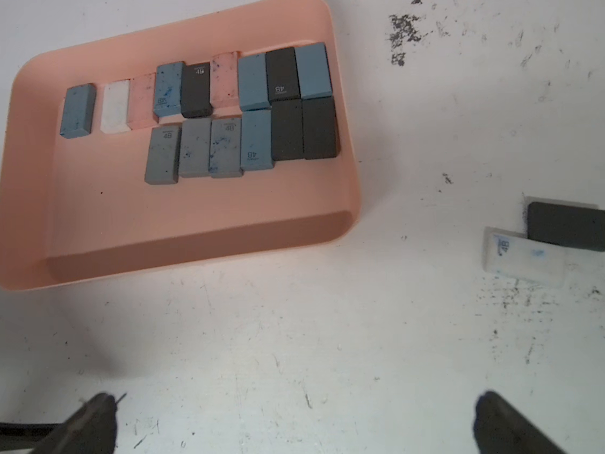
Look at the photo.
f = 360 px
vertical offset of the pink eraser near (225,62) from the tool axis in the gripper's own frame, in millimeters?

up: 52 millimeters

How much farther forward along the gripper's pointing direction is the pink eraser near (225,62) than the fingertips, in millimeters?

267 millimeters

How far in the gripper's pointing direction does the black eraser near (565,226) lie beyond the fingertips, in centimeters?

14.5 centimeters

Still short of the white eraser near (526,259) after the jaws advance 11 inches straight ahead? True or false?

false

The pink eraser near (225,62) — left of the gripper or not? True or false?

true

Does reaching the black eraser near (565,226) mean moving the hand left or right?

right

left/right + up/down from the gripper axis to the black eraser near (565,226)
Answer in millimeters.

right: 175 millimeters, down: 29 millimeters

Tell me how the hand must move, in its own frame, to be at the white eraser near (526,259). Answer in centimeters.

right: 14.8 centimeters, down: 4.6 centimeters, forward: 13.4 centimeters

